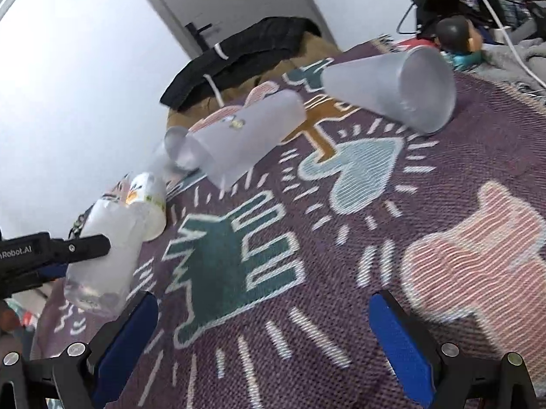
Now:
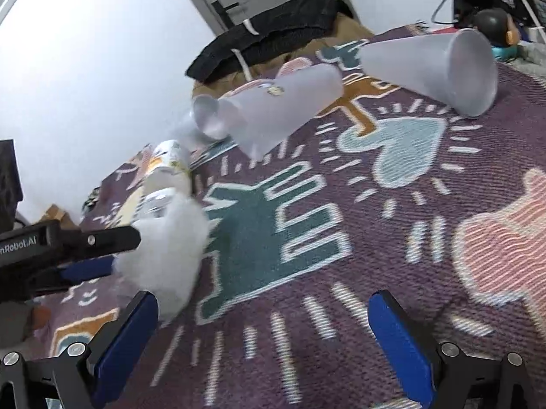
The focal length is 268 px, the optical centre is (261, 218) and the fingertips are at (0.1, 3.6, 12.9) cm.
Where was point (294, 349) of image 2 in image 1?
[257, 369]
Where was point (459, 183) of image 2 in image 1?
[411, 204]
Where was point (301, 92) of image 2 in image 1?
[263, 122]
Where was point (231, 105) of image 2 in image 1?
[196, 141]
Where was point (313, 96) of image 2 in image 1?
[276, 124]
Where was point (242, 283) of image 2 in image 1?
[212, 310]
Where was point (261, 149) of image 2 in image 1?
[229, 179]
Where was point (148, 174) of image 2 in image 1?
[126, 207]
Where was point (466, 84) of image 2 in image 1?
[422, 101]
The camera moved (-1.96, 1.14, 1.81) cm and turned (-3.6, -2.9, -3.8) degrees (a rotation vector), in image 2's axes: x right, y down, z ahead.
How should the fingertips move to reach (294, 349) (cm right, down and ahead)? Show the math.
In image 1: (257, 369)
Lens distortion: too large to triangulate
Depth by eye ≈ 14.1 cm
Right of the camera ≈ 1.9 cm
Down from the camera ≈ 7.6 cm
From the fingertips = (right, down, depth) - fingertips = (1.9, 7.6, 14.1) - (0.1, 3.6, 12.9) = (1.8, 4.0, 1.2) cm
Would closing now pinch that exact spot? no
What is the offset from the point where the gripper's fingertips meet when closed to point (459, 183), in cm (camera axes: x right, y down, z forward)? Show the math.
In image 1: (411, 204)
Lens distortion: too large to triangulate
Depth by eye ≈ 15.0 cm
Right of the camera ≈ 13.9 cm
Down from the camera ≈ -2.5 cm
From the fingertips = (right, down, depth) - fingertips = (13.9, -2.5, 15.0) - (0.1, 3.6, 12.9) = (13.8, -6.1, 2.1) cm
Would closing now pinch that exact spot? no
